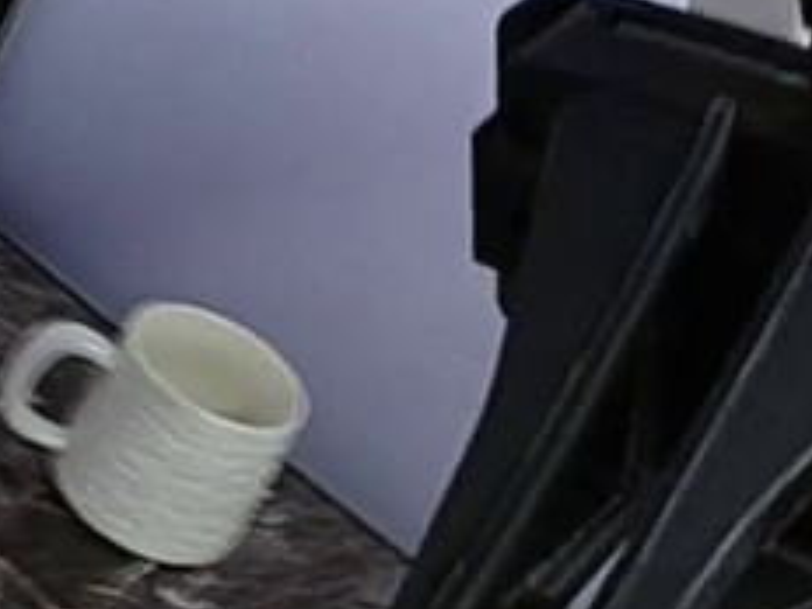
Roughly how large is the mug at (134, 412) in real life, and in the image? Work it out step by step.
Physical size ≈ 13.2 cm
Edge pixels: (16, 354), (273, 482)
Size in pixels = √((273 − 16)² + (482 − 354)²) = 287 px
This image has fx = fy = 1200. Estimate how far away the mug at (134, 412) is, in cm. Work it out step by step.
Distance = focal length × physical size ÷ size in pixels = 1200 × 13.2 ÷ 287 = 55.2 cm
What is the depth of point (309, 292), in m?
0.739
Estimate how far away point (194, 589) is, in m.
0.556
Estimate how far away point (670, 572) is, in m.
0.122
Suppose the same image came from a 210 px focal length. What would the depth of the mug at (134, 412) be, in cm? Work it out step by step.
Distance = focal length × physical size ÷ size in pixels = 210 × 13.2 ÷ 287 = 9.7 cm
